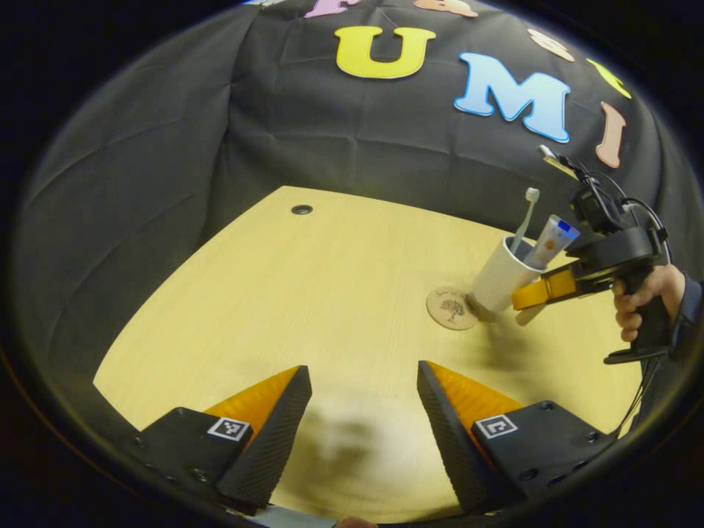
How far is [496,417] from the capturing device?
60mm

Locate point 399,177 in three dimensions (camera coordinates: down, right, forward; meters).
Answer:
(-0.339, 0.159, 0.743)

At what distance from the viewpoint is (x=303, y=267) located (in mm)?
442

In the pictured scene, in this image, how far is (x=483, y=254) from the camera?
0.528 meters

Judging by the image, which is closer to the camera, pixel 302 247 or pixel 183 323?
pixel 183 323

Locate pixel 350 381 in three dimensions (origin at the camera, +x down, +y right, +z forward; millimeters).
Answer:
(173, -3, 269)

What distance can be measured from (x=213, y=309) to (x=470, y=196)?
2.661ft

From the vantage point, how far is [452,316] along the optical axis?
365 mm

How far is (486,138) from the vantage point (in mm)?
548

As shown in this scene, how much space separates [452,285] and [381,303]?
15.8cm

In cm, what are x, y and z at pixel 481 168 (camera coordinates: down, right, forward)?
(-35.9, 41.7, 62.2)

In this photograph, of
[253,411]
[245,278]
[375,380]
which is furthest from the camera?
[245,278]

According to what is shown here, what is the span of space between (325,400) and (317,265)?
279 mm

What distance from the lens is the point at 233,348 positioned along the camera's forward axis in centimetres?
29.0

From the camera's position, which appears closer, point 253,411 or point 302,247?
point 253,411

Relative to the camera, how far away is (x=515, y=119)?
452 millimetres

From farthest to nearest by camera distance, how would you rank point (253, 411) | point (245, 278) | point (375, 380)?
1. point (245, 278)
2. point (375, 380)
3. point (253, 411)

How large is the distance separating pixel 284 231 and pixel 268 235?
0.042 m

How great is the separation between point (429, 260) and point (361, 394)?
344 mm

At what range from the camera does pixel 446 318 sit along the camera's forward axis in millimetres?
361

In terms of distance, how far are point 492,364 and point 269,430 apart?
0.351m

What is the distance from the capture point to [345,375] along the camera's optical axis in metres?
0.276

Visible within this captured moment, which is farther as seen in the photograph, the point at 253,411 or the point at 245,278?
the point at 245,278
